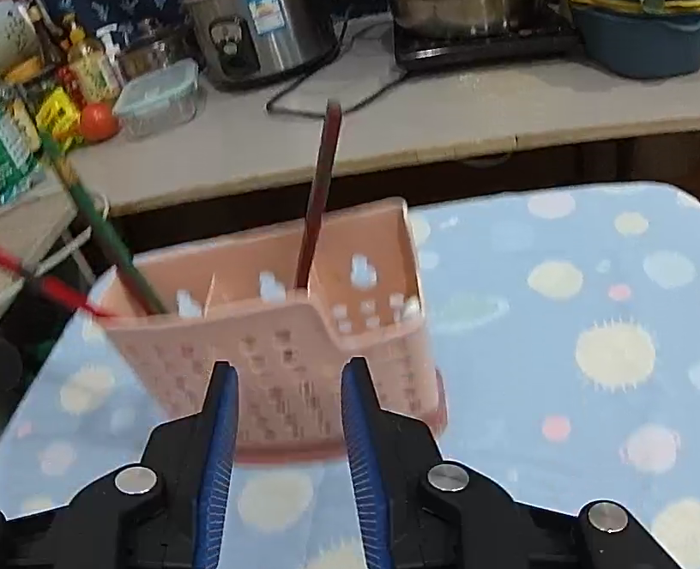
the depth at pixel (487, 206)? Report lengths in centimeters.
Approximately 52.1 cm.
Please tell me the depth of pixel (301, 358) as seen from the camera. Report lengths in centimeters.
Approximately 28.6 cm.
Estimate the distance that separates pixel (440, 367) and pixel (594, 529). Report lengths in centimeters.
Approximately 31.9 cm.
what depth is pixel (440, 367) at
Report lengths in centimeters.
Approximately 38.5 cm.
